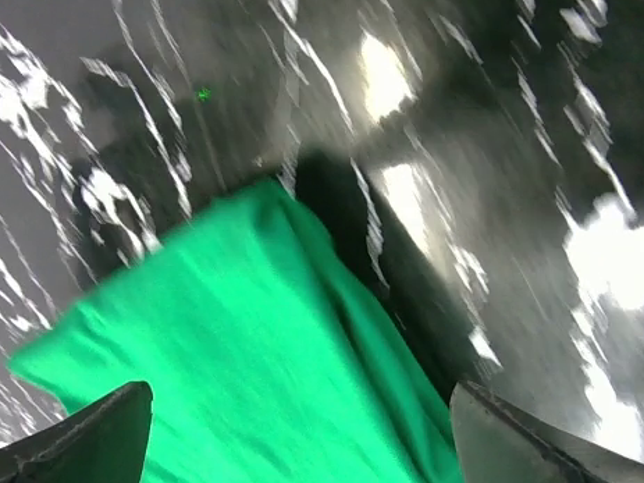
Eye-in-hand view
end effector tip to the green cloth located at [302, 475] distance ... 10 centimeters
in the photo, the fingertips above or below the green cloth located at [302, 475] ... above
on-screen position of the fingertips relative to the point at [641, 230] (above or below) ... below
